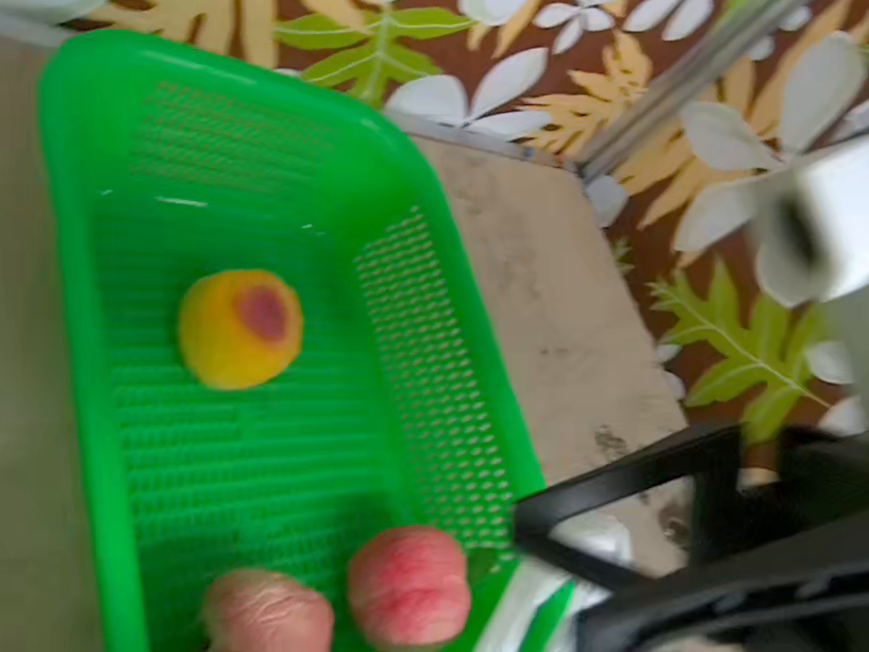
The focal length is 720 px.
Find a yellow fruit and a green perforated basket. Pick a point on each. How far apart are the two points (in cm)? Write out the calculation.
Yellow fruit: pixel (239, 310), depth ≈ 40.0 cm
Green perforated basket: pixel (212, 163), depth ≈ 47.1 cm
Offset across the image ≈ 10.3 cm
Depth offset = 47.1 - 40.0 = 7.1 cm
Straight-line distance = √(offset across the image² + depth offset²) = √(10.3² + 7.1²) = 12.5 cm
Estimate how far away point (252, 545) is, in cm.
42.0
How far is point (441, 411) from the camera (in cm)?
49.5
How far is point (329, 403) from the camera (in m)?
0.496
